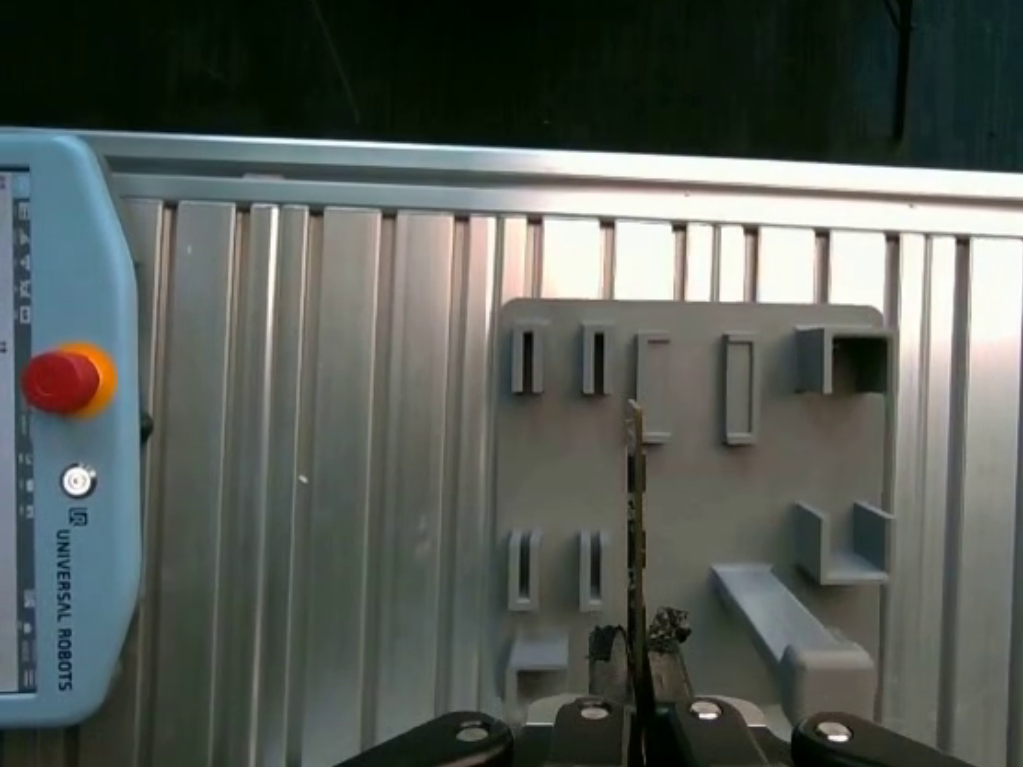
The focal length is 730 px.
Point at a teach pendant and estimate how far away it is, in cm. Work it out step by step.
Location: (56, 455)
Endpoints: (70, 137), (70, 723)
Size in the image = 723 - 137 = 586 px
Physical size ≈ 28.9 cm
Distance from the camera = focal length · physical size / size in the image = 730 · 28.9 / 586 = 36.0 cm
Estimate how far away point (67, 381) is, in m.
0.335
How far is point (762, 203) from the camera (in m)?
0.402
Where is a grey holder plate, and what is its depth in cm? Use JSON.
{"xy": [700, 547], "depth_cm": 39.1}
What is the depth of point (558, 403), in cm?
39.0
